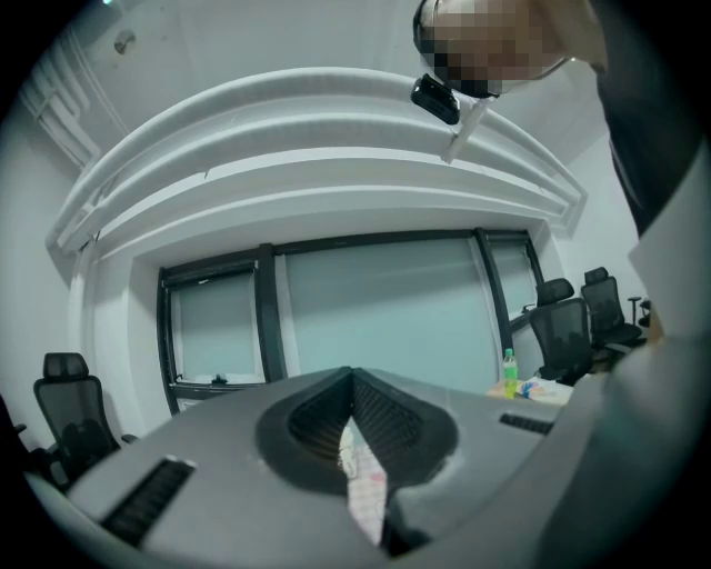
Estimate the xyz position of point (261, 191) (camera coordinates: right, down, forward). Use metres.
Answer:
(-0.486, -0.487, 0.741)

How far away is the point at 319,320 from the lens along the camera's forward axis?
0.979 metres

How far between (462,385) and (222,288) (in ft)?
5.935

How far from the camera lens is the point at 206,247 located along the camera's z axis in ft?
2.573

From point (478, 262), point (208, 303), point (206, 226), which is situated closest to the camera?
point (206, 226)

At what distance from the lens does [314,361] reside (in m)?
0.928

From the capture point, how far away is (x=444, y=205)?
883mm

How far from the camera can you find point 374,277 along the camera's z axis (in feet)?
3.531

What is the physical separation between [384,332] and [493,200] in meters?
1.292

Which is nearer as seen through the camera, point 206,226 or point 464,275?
point 206,226

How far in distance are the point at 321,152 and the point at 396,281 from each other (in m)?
0.857

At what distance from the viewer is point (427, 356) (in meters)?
1.019

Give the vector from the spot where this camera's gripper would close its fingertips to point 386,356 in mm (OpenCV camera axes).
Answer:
(185, 390, 876)

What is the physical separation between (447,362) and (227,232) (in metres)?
1.572

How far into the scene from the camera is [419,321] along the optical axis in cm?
105.7

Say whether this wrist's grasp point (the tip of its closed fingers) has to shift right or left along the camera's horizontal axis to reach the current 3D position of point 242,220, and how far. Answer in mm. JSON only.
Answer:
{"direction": "left", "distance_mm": 555}

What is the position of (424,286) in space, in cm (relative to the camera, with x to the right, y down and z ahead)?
(48.5, 0.8, 111.3)

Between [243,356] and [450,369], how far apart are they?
1.374 metres

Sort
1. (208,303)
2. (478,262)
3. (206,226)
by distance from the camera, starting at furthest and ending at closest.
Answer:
(478,262) → (208,303) → (206,226)

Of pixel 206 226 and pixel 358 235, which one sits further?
pixel 358 235

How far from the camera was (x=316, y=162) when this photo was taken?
0.689 m

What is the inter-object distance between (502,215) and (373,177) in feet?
3.510

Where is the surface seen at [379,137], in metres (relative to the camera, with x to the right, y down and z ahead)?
(0.107, -0.650, 0.591)

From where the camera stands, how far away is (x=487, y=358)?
3.524 ft

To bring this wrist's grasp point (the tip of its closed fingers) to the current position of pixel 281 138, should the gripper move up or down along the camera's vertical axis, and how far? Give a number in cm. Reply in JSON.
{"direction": "up", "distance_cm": 64.0}

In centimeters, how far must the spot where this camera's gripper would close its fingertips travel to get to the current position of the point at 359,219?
88.8

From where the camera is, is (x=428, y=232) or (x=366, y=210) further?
(x=428, y=232)
